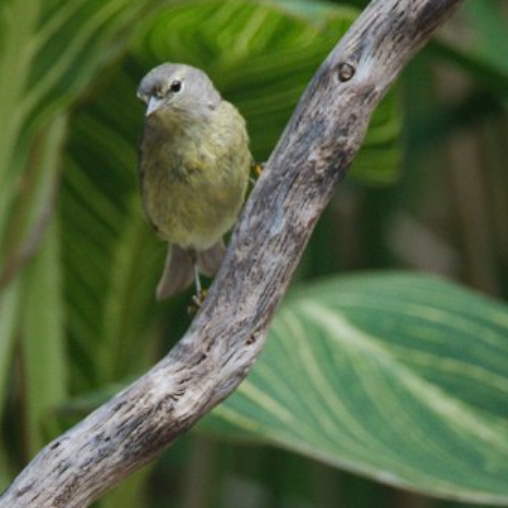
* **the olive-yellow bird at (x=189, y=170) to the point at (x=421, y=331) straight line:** 0.32m
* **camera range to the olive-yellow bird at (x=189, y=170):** 1.04m
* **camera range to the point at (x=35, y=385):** 1.37m
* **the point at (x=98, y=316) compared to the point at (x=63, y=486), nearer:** The point at (x=63, y=486)
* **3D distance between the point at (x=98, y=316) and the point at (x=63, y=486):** 0.62m
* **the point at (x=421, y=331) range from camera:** 1.32m
